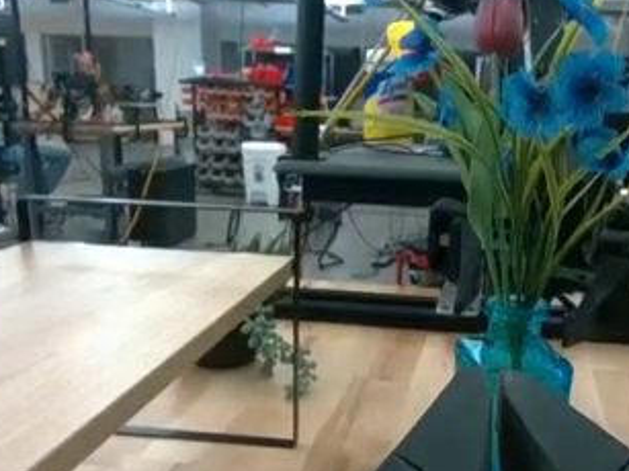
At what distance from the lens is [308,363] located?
62.7cm

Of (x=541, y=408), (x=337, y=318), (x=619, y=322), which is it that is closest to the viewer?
(x=541, y=408)

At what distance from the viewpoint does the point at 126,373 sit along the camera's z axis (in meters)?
0.277

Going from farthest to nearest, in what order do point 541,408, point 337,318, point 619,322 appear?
point 337,318, point 619,322, point 541,408

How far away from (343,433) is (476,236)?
184 mm

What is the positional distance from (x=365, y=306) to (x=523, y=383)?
673 millimetres

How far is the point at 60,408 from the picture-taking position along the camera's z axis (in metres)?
0.249

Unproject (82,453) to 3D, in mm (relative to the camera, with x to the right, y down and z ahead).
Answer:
(-76, 73, 233)

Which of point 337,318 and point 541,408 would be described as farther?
point 337,318

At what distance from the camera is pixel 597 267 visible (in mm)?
465

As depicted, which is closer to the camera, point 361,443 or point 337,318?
point 361,443

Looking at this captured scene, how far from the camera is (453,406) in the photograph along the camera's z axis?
8.6cm

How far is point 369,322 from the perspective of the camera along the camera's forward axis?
0.751m

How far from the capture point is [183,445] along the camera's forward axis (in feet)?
1.646

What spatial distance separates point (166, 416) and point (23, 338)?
25.2 cm

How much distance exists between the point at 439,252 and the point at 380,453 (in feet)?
0.550

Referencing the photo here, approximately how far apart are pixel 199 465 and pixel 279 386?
13.6cm

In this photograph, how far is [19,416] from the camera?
24.3cm

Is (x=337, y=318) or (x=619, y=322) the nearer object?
(x=619, y=322)

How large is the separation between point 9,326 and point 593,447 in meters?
0.311

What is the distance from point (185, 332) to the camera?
32.0 centimetres

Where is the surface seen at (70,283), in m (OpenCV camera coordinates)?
(-0.133, 0.028, 0.397)

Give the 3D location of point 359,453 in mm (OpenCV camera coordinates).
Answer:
(34, 160, 479)
